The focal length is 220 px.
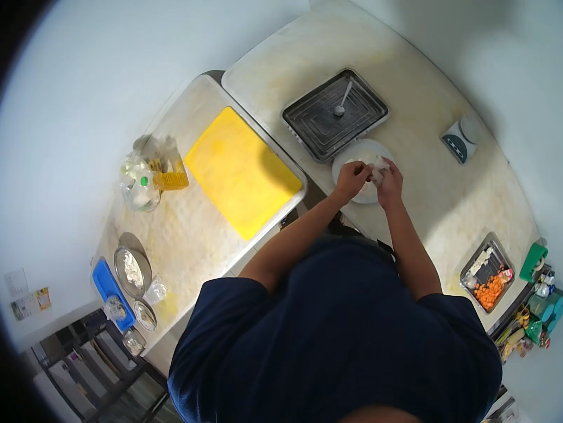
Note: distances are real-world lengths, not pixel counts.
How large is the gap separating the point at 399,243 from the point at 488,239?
1.935 feet

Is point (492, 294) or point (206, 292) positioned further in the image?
point (492, 294)

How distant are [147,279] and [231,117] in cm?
86.6

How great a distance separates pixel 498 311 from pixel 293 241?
1.11 metres

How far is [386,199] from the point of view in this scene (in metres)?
0.52

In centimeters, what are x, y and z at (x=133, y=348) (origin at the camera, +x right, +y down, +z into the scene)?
(-125.3, 107.0, 117.2)

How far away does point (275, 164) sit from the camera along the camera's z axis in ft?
2.45

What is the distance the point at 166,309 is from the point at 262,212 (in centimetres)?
79.1

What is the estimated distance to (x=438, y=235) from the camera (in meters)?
0.66

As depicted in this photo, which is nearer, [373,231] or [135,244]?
[373,231]

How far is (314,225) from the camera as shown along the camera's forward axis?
18.78 inches

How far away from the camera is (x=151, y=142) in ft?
2.86

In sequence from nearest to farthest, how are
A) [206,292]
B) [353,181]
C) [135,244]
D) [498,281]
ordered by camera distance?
[206,292] < [353,181] < [498,281] < [135,244]

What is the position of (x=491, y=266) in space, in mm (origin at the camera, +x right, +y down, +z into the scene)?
(913, 256, 591)

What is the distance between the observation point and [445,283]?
66.3 cm

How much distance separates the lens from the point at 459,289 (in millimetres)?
654

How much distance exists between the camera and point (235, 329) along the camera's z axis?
0.24 meters

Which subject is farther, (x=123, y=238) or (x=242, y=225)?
(x=123, y=238)

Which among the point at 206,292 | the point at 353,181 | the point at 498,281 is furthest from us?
the point at 498,281

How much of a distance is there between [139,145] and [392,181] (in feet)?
3.52

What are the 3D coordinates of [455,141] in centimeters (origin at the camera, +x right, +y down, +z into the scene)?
(65.9, -27.8, 59.9)

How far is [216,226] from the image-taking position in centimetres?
84.3

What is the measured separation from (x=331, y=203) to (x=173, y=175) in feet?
2.03
